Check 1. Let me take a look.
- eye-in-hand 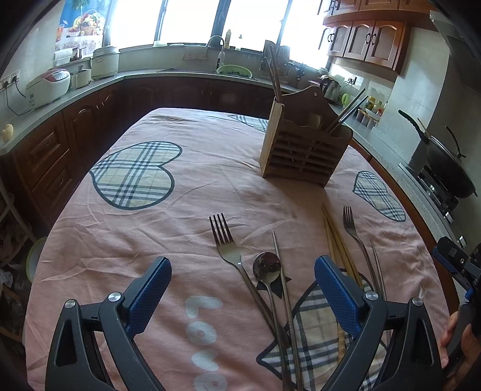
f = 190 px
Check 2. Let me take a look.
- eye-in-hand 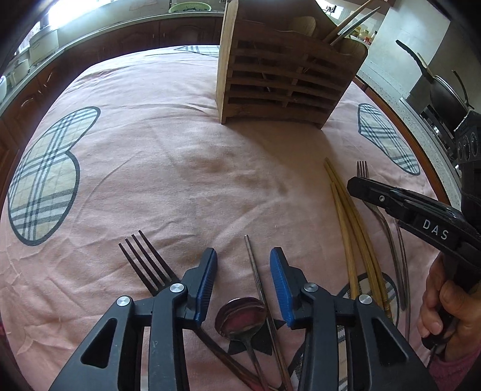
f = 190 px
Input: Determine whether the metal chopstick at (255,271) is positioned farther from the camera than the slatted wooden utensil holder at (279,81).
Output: No.
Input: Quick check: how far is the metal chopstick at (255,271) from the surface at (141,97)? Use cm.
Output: 24.5 centimeters.
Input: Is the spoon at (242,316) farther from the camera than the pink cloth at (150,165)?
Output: No.
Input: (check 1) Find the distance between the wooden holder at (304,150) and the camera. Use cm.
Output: 30.1 centimeters.
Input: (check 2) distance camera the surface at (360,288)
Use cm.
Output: 12.7 centimeters.
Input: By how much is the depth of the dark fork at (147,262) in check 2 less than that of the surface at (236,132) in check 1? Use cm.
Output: 34.5 centimeters.
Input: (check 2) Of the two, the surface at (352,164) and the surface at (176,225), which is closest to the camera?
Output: The surface at (176,225).
